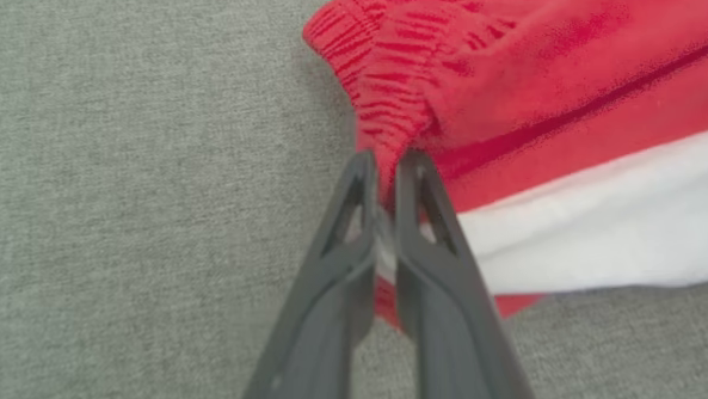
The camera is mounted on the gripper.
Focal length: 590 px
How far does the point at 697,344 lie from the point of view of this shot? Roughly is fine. 15 centimeters.
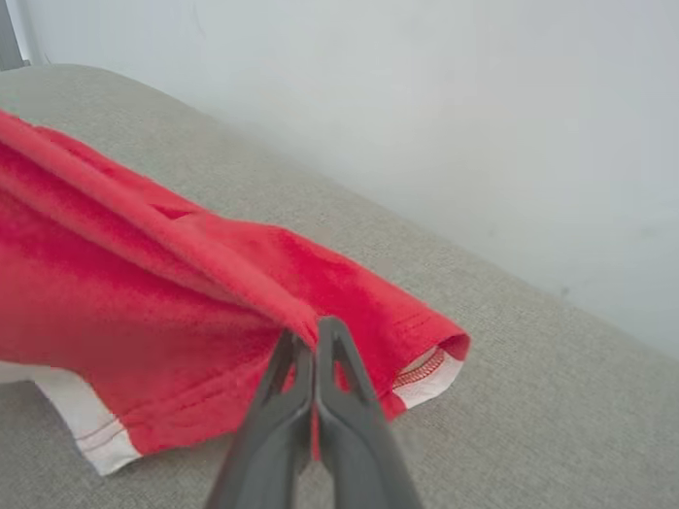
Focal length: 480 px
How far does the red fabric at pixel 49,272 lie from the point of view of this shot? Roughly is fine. 14 centimeters.
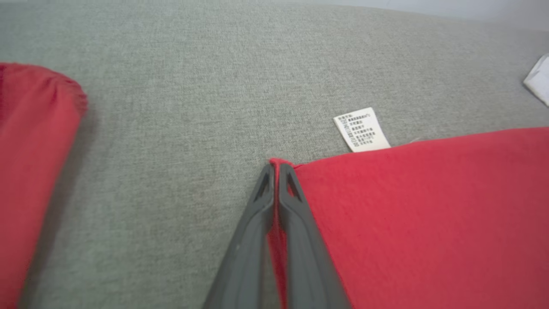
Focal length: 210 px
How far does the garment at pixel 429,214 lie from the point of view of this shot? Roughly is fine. 10 centimeters.
